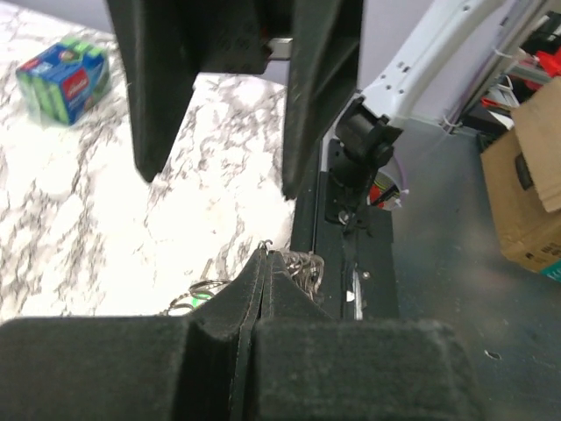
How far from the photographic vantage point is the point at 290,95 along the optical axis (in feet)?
0.411

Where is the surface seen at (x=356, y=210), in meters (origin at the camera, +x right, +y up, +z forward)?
(0.118, 0.007, 0.551)

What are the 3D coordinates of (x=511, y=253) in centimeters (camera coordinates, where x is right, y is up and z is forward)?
(36.9, -6.3, 54.9)

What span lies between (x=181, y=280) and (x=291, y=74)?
34.6 centimetres

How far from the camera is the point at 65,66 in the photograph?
49.7cm

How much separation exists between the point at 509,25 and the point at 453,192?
1.062 ft

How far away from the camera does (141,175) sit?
14.4 centimetres

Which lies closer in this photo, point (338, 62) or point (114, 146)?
point (338, 62)

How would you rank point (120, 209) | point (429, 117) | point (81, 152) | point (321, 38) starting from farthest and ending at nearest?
point (429, 117) → point (81, 152) → point (120, 209) → point (321, 38)

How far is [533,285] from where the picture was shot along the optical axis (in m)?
0.549

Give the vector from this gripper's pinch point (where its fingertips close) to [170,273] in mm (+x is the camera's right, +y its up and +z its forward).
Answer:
(-132, -53, 271)

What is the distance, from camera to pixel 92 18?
0.724 m

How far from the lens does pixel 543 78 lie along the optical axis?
3.729 ft

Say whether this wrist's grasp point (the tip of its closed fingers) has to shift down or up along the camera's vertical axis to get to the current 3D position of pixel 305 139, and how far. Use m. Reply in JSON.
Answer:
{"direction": "up", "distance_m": 0.048}

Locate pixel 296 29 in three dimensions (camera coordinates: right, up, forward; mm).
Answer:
(5, 66, 121)

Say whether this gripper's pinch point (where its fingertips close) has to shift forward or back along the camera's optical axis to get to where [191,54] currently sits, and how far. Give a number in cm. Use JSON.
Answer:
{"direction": "forward", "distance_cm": 2.5}

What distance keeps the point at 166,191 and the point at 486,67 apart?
0.662 meters

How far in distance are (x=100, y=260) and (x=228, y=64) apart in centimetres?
32.4

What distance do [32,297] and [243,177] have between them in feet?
1.027

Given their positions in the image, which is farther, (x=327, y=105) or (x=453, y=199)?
(x=453, y=199)

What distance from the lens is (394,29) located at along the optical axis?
67.8 cm

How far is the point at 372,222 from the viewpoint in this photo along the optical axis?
21.76 inches

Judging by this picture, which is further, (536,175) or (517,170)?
(517,170)

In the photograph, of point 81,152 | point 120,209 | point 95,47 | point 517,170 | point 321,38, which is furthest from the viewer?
point 517,170

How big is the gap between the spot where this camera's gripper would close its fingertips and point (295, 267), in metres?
0.312

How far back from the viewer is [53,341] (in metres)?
0.032

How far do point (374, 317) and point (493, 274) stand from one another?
241mm
